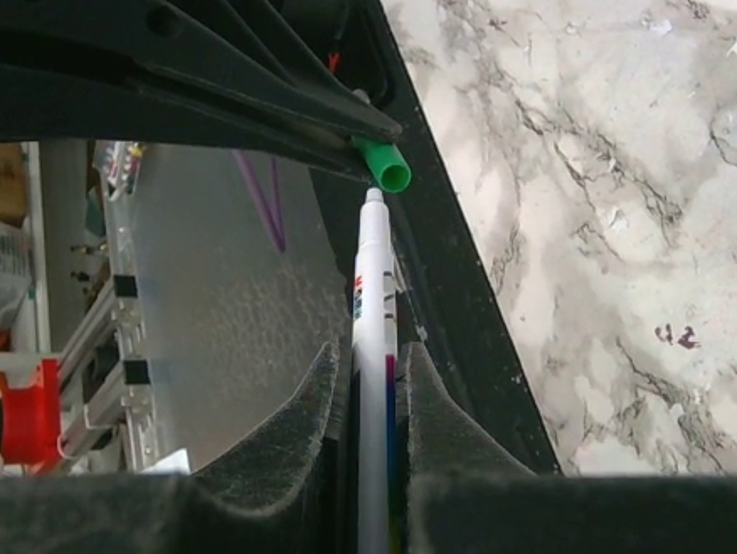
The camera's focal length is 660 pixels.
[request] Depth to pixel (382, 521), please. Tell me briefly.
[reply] Seen from the camera, pixel (382, 521) lies at a depth of 99mm.
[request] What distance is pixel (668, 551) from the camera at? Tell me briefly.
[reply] Looking through the camera, pixel (668, 551) is about 32mm away.
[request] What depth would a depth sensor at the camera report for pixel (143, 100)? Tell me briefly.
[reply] In camera coordinates, pixel (143, 100) has a depth of 188mm.
